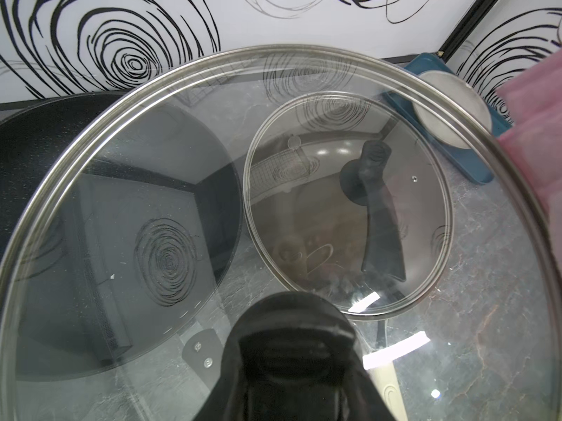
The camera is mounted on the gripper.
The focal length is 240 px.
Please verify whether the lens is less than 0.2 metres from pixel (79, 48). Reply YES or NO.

NO

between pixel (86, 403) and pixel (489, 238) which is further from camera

pixel (489, 238)

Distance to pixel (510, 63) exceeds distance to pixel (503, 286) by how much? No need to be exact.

0.11 metres

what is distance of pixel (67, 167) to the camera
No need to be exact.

0.13 metres

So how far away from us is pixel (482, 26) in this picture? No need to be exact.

0.56 metres

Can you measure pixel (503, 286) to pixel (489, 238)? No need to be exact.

0.09 metres

